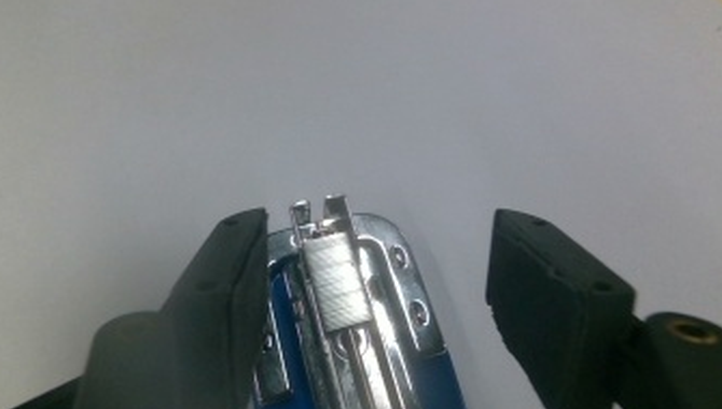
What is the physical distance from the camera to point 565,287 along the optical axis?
74mm

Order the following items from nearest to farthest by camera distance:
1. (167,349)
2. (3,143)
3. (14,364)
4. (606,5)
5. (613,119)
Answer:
(167,349), (14,364), (3,143), (613,119), (606,5)

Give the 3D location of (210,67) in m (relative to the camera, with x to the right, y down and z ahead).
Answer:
(-0.060, -0.055, 0.185)

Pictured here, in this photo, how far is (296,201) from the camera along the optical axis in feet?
0.533

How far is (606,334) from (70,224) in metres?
0.158

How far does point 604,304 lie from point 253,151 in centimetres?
12.9

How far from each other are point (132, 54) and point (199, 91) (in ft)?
0.112

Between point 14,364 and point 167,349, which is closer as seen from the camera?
point 167,349

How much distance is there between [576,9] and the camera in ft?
0.699

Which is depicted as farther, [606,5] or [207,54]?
[606,5]

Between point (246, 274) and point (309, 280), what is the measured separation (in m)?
0.042

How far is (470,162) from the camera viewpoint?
0.174 m

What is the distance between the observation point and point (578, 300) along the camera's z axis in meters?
0.071

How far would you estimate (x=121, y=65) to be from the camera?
0.183 meters

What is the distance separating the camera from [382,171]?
6.70 inches

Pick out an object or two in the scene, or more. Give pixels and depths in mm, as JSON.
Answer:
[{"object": "blue stapler", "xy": [367, 386], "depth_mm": 110}]

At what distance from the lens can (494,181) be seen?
0.172m

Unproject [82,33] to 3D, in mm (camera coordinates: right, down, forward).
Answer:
(-115, -71, 188)
